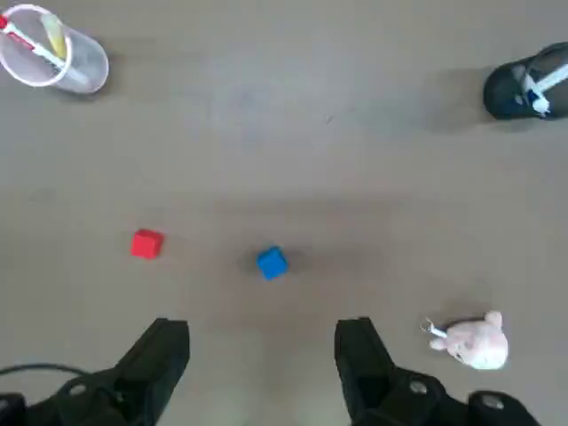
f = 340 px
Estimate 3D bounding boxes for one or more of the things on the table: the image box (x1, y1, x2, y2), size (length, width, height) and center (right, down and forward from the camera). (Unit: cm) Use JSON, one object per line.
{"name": "red cube", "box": [131, 229, 164, 259], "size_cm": [3.7, 3.6, 4.4], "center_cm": [-21.2, 4.7, 54.2]}
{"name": "blue cube", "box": [256, 247, 288, 280], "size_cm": [4.2, 4.0, 3.8], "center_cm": [-1.7, 7.6, 55.0]}
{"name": "pink plush keychain", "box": [421, 312, 509, 370], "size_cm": [12.9, 7.4, 5.1], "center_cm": [31.2, 21.9, 57.1]}

